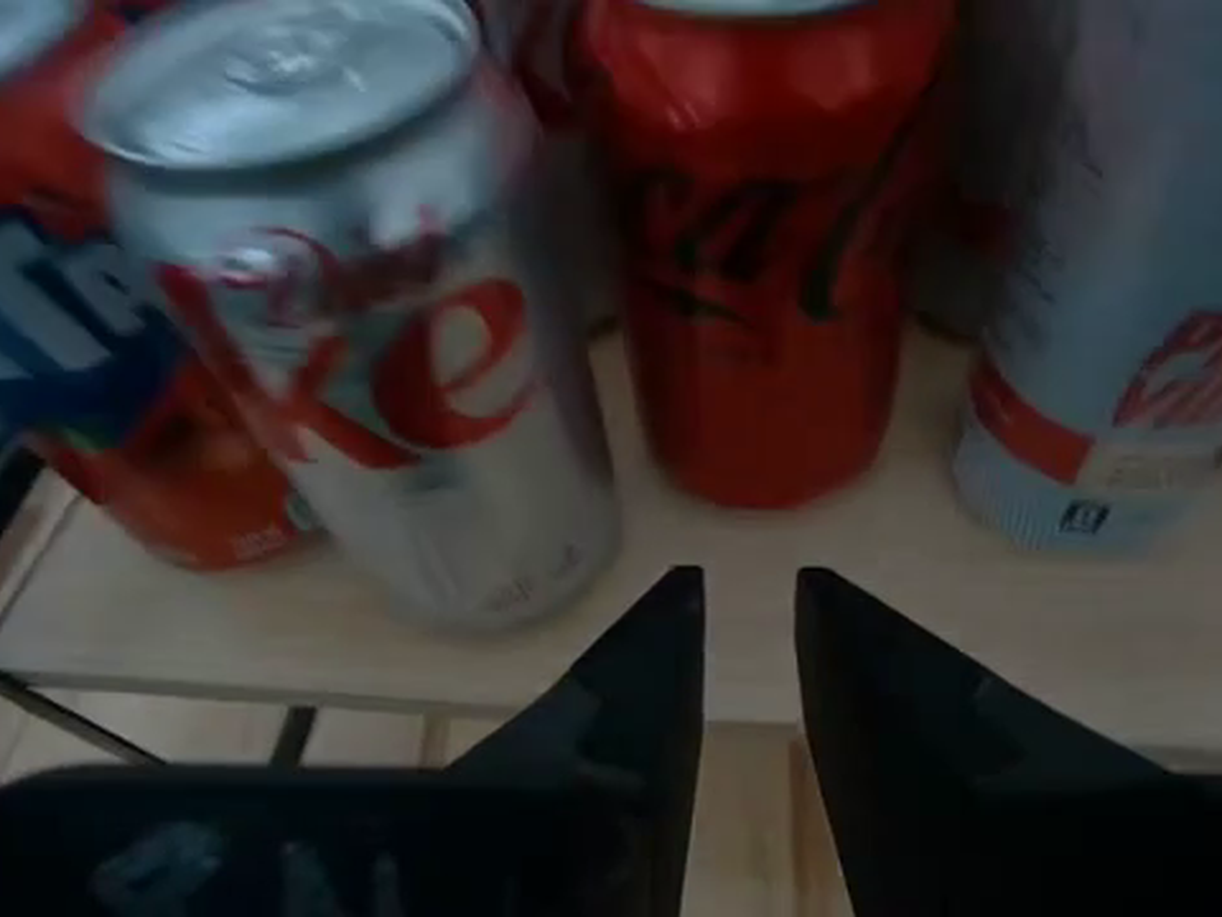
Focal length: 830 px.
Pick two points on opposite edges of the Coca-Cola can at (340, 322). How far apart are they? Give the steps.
Actual size ≈ 5.2 cm
Opposite edges: (230, 388), (535, 207)
Size in the image = sqrt((535 - 230)^2 + (388 - 207)^2) = 355 px
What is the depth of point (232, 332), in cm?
10.9
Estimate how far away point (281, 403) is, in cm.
12.2
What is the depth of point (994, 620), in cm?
18.8
